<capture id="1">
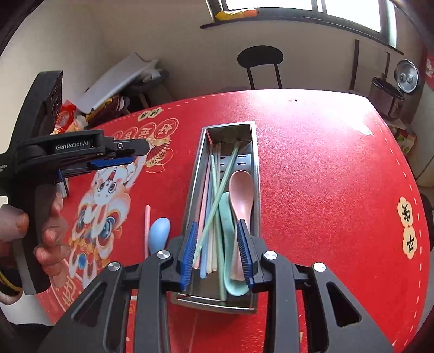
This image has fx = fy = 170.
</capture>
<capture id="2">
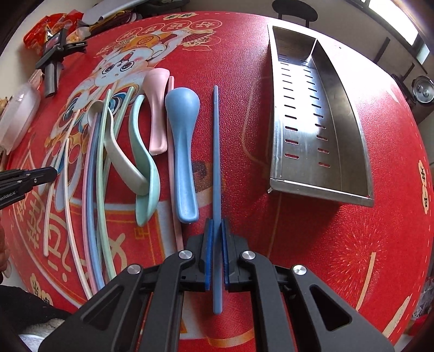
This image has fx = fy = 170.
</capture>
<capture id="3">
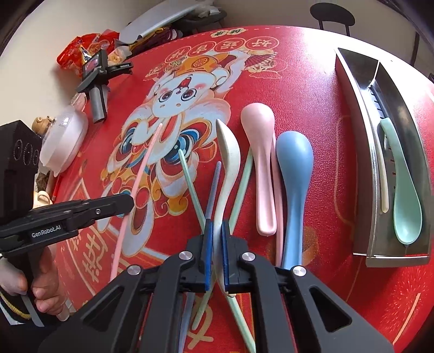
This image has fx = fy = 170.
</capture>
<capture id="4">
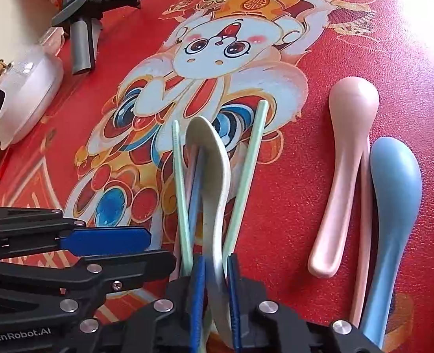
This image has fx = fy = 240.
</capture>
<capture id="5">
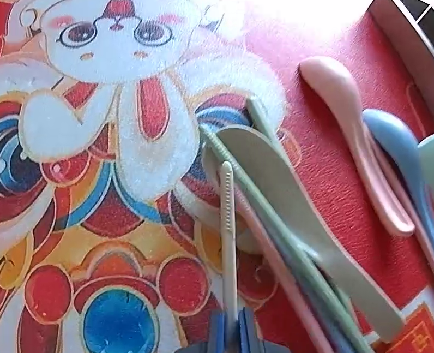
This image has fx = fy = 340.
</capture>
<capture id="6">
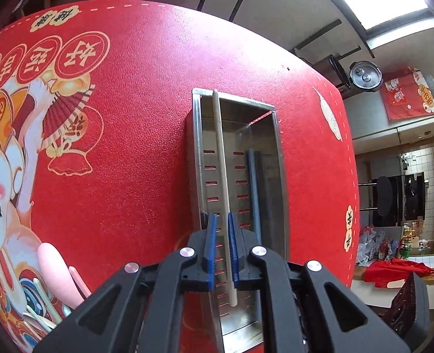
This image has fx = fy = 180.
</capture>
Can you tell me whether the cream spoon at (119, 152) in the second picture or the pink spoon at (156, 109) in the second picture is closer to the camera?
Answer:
the cream spoon
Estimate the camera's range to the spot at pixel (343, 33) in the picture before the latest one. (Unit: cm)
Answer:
28 centimetres
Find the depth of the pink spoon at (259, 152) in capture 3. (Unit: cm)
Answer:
15 centimetres
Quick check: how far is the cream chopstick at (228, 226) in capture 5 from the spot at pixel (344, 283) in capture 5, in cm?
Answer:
7 centimetres
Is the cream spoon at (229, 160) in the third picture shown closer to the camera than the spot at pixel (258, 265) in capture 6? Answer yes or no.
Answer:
no
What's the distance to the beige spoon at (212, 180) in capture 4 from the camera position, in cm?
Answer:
14 centimetres
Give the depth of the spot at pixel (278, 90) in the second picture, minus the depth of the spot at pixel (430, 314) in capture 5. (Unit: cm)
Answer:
-5 centimetres
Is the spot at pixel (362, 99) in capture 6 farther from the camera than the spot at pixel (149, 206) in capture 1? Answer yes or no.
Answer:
yes
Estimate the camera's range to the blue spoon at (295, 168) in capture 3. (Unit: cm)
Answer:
13 centimetres
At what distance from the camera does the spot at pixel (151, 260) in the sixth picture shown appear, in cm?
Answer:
14 centimetres
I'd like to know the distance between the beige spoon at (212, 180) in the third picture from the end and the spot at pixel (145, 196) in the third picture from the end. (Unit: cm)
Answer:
7 centimetres
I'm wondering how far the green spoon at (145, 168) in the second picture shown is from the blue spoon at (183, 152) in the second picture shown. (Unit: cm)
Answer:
4 centimetres
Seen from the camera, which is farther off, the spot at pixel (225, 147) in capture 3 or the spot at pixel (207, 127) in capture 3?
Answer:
the spot at pixel (207, 127) in capture 3
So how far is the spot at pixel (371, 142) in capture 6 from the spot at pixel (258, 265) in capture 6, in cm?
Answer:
184 centimetres
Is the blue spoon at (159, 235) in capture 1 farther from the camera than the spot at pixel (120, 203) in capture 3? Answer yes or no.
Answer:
yes
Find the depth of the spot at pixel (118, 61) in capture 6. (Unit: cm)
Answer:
14 centimetres
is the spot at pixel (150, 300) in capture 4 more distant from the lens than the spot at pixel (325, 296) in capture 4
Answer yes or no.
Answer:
yes
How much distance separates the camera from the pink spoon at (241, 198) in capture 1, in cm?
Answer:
23 centimetres
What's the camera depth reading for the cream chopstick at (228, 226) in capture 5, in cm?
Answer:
14 centimetres
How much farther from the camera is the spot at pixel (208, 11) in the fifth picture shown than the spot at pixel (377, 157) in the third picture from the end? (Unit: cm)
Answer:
13 centimetres
